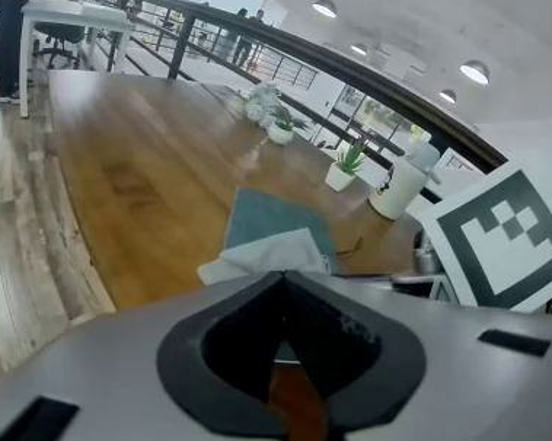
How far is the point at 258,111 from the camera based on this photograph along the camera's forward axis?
0.49 meters

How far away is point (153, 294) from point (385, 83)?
0.71 metres

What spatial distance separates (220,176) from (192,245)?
132mm

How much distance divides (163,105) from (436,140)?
0.72 meters

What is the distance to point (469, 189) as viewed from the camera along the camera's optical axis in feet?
0.29

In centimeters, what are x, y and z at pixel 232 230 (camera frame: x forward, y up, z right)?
(24.0, -1.2, -4.7)

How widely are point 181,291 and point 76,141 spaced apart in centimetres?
24.7

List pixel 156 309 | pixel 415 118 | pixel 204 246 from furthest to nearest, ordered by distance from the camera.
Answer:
pixel 415 118, pixel 204 246, pixel 156 309

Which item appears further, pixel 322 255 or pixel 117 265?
pixel 322 255

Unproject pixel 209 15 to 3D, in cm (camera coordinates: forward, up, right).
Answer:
(73.3, 95.3, -33.5)

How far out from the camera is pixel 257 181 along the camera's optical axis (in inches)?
13.79

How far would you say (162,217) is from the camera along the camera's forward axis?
0.730 ft

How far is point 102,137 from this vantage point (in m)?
0.25

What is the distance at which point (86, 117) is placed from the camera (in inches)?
10.25

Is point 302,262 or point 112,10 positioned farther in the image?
point 112,10

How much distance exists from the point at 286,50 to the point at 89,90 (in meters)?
0.65

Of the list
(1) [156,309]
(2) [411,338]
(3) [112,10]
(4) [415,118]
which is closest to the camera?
(2) [411,338]

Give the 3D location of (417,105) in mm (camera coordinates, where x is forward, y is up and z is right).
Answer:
(495, 305, 403)

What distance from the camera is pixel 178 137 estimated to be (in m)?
0.34

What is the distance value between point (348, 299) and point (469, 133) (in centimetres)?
66.3

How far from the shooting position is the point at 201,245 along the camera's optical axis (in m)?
0.22

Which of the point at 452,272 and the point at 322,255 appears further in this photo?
the point at 322,255

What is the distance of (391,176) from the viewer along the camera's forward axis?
42.0 centimetres
